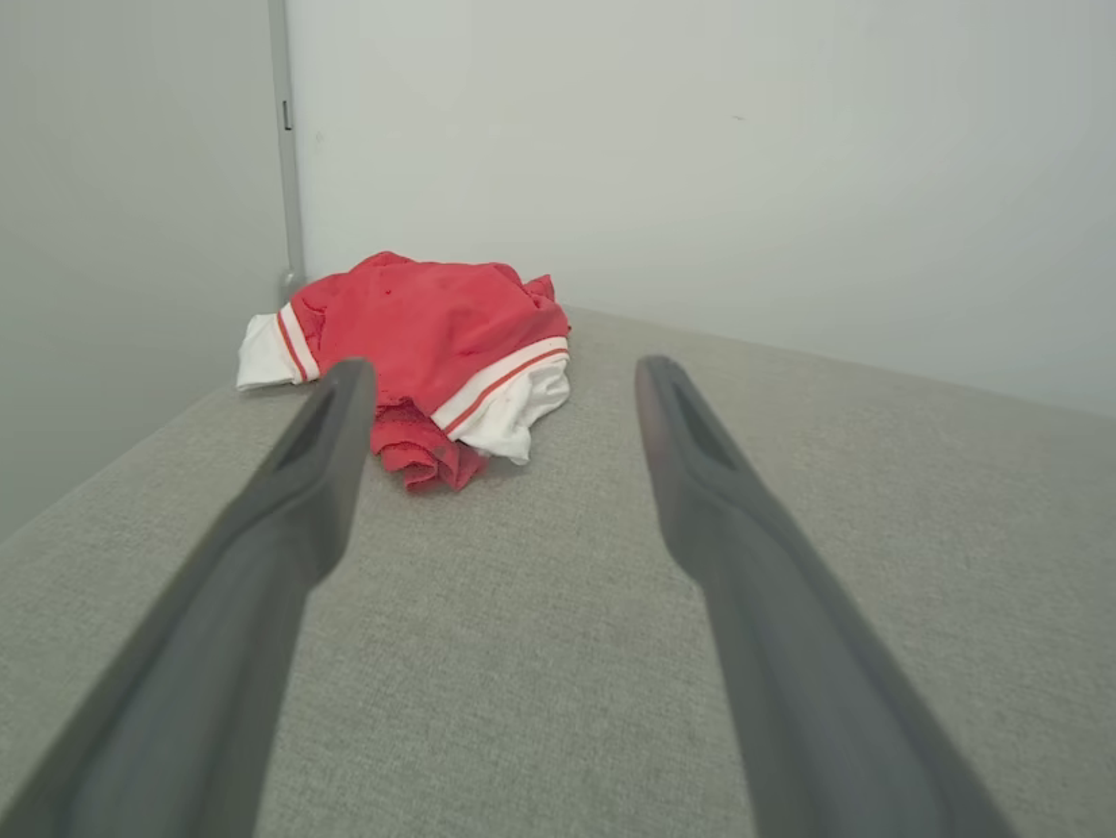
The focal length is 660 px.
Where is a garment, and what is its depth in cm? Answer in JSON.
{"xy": [457, 329], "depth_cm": 38.8}
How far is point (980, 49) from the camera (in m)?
0.585
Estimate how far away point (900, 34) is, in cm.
60.2
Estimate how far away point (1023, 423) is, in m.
0.437
